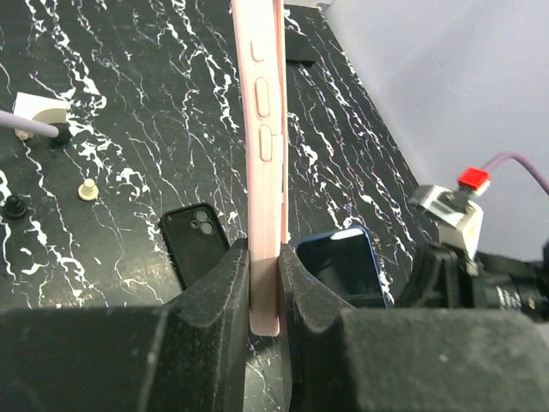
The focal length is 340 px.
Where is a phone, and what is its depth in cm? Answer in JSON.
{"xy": [193, 233], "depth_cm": 44.2}
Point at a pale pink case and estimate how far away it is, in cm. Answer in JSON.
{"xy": [258, 19], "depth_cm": 9.8}
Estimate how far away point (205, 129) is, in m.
0.517
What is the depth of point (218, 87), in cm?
56.1
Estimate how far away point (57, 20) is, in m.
0.464
